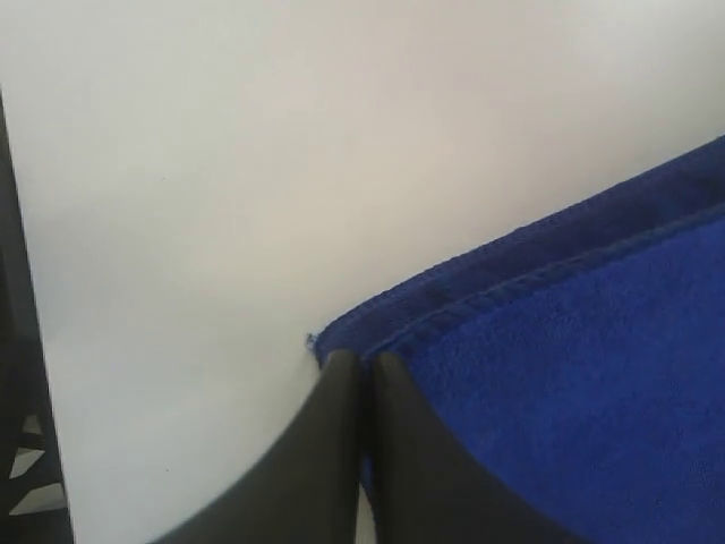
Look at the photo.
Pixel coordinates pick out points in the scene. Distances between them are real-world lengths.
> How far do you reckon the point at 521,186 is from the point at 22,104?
Roughly 311 millimetres.
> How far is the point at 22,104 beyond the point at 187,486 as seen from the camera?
Roughly 95 millimetres.
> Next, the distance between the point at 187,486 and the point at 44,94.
Roughly 256 millimetres.
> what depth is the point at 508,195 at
Roughly 266 millimetres.
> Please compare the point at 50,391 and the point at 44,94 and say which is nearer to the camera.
The point at 50,391.
